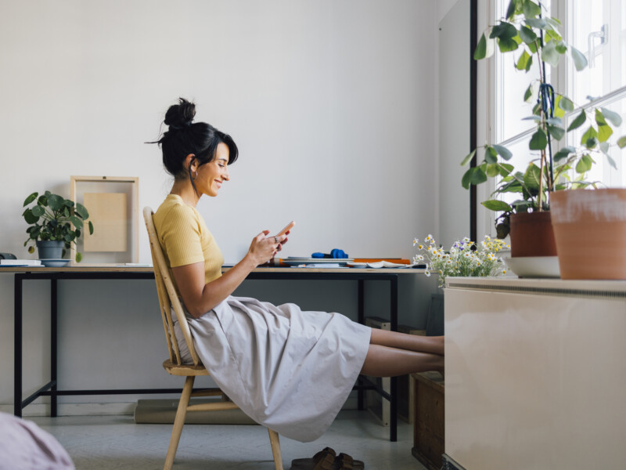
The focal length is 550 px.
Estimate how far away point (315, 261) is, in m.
2.508
